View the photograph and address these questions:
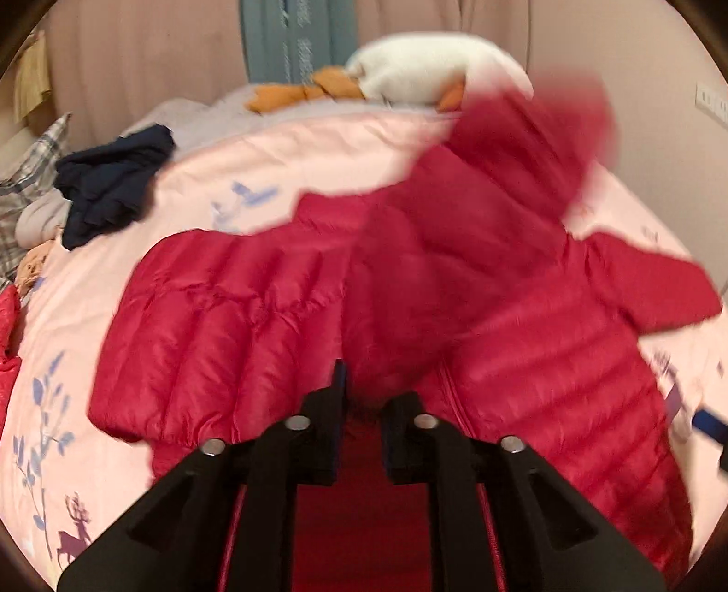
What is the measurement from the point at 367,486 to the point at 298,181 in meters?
0.441

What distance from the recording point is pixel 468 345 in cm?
17.7

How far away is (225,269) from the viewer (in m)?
0.227

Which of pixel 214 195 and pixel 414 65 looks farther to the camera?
pixel 414 65

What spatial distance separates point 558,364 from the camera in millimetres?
168

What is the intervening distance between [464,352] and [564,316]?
4.16 inches

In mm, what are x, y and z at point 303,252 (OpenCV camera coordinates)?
(-53, -38, 244)

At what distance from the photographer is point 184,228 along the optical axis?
36.9 cm

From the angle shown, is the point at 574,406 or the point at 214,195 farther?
the point at 214,195

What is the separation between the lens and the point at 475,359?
170mm

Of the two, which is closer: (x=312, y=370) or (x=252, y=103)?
(x=312, y=370)

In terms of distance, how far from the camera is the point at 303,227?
285 mm

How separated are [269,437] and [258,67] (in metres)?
1.300

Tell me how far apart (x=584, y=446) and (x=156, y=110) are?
1.565m

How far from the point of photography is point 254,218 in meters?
0.366

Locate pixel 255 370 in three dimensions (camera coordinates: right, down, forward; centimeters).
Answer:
(-7.1, 4.9, 17.1)

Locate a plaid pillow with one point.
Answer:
[25,180]

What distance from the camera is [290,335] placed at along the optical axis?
191 millimetres
